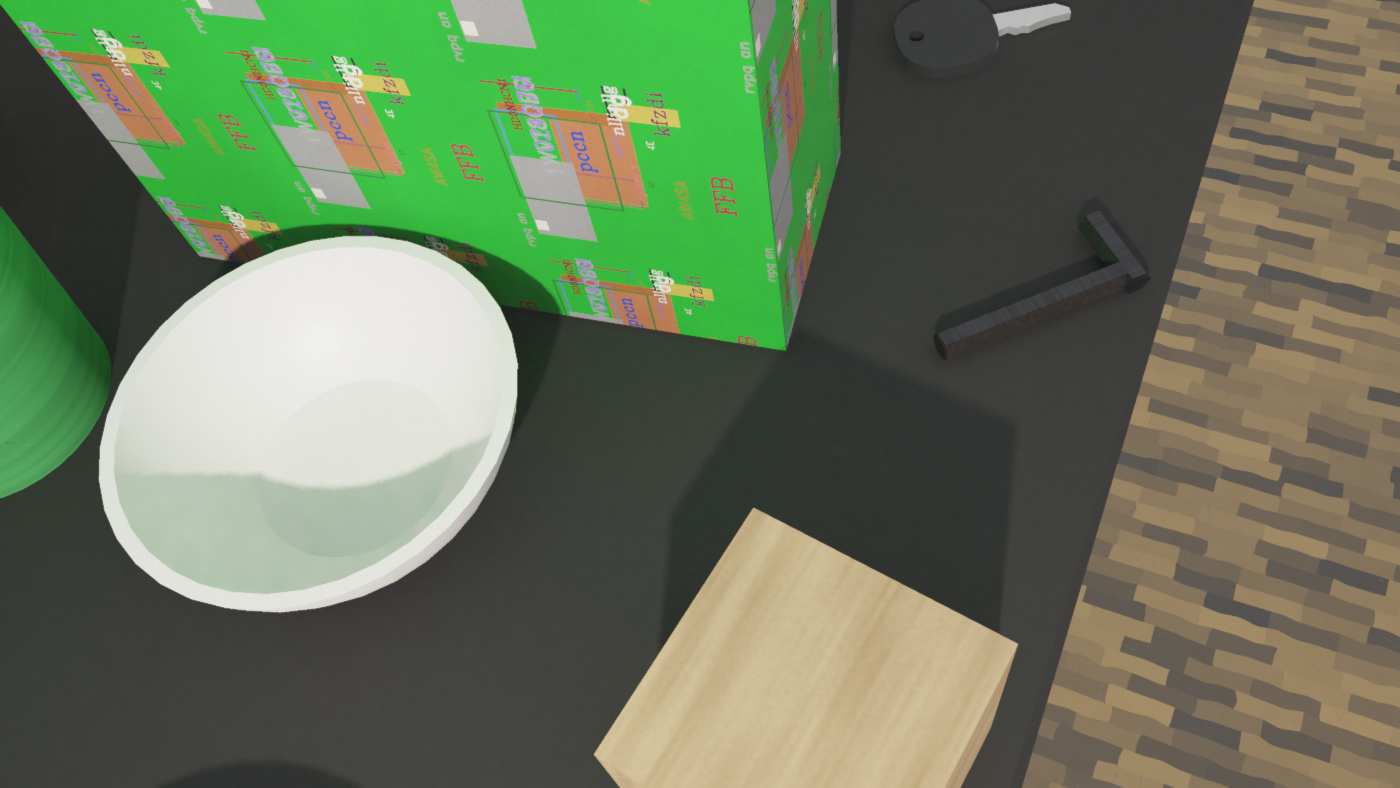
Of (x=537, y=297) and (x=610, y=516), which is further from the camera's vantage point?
(x=537, y=297)

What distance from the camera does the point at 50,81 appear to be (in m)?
0.340

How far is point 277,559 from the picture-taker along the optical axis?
24.3 cm

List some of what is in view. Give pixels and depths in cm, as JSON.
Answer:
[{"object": "hex key", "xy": [1055, 298], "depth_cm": 25.4}]

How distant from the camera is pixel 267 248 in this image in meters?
0.284

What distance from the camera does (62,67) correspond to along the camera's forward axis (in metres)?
0.242

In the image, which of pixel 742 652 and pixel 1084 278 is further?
pixel 1084 278

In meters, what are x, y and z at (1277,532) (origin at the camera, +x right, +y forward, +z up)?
(0.473, 0.966, -0.113)

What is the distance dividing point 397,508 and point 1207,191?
3.552 ft

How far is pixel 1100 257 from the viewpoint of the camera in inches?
10.27

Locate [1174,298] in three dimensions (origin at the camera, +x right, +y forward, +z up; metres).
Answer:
(0.439, 1.092, 0.088)

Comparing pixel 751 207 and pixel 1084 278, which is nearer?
pixel 751 207

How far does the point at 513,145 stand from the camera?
0.224 meters

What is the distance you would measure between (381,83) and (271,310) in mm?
67

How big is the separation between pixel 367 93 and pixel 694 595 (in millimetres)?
115

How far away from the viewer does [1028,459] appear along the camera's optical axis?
241 millimetres

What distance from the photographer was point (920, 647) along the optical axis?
177mm

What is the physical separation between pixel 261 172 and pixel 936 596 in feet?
0.551
